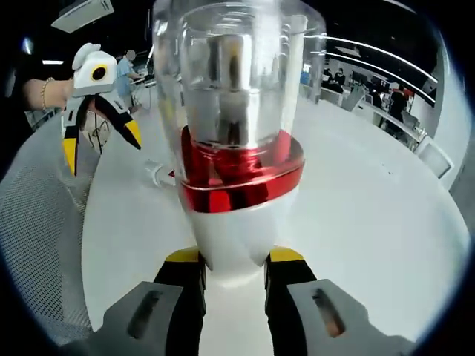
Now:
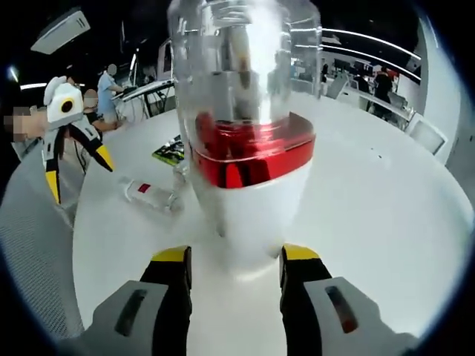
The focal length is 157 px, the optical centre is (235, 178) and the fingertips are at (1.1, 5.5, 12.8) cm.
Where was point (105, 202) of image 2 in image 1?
[124, 184]
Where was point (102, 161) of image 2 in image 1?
[131, 137]
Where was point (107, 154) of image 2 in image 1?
[137, 130]
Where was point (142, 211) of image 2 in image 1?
[170, 196]
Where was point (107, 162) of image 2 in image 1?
[137, 139]
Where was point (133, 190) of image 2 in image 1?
[163, 174]
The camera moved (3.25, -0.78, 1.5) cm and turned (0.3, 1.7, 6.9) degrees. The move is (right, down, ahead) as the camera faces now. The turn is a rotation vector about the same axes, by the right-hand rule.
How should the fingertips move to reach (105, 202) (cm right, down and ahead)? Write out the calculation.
Match in image 1: (124, 184)
Lens distortion: too large to triangulate
Depth ≈ 20.1 cm
Right of the camera ≈ -22.4 cm
Down from the camera ≈ 4.1 cm
From the fingertips = (right, down, depth) - fingertips = (-22.4, 4.1, 20.1) - (1.1, 5.5, 12.8) = (-23.5, -1.4, 7.3) cm
If I closed now, would that point be between the fingertips? no
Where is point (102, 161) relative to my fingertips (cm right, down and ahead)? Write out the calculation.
Match in image 1: (131, 137)
Lens distortion: too large to triangulate
Depth ≈ 18.9 cm
Right of the camera ≈ -21.8 cm
Down from the camera ≈ -2.9 cm
From the fingertips = (right, down, depth) - fingertips = (-21.8, -2.9, 18.9) - (1.1, 5.5, 12.8) = (-22.9, -8.4, 6.1) cm
If I closed now, would that point be between the fingertips? no
